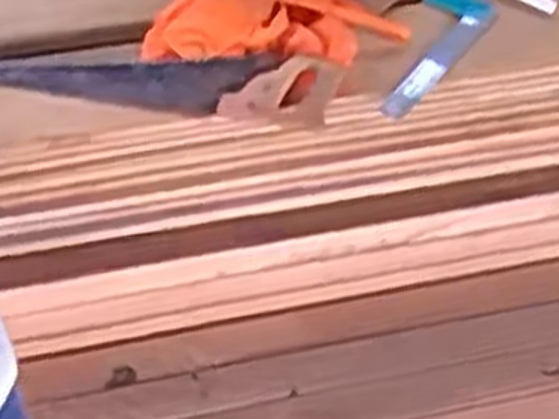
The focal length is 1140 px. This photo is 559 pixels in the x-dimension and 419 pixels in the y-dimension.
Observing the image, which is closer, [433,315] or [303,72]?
[303,72]

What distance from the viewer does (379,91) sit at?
1.601 m

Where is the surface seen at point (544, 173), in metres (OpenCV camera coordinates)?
(0.399, -0.054, 1.720)

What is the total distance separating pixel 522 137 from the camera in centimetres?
168.7

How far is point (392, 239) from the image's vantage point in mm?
1660

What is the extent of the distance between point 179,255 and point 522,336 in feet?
1.711

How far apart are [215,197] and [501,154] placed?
0.426 meters

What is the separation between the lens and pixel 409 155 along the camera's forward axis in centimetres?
163.4

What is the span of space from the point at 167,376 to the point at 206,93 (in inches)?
15.41

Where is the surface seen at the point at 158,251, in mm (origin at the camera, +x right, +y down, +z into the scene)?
(-175, 60, 1652)

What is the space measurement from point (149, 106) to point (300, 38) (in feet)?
0.764

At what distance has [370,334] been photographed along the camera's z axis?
5.425 ft

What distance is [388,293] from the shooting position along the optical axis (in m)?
1.680

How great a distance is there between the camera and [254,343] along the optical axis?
162.1 cm

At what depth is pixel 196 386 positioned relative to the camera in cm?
156.7

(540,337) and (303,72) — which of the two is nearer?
(303,72)

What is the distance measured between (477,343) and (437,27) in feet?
1.537

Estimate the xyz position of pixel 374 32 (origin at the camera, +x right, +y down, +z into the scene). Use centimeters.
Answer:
(14.0, -26.0, 166.1)

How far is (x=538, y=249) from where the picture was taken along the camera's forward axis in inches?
69.12

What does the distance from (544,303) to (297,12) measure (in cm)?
58.3
